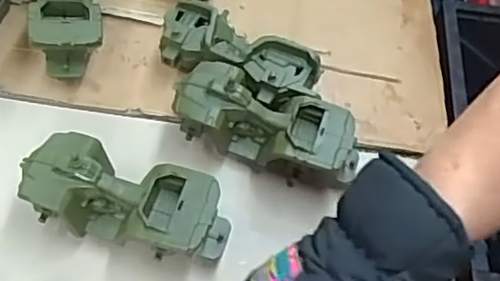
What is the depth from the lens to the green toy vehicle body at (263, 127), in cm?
60.9
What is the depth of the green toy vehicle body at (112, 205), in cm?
55.0
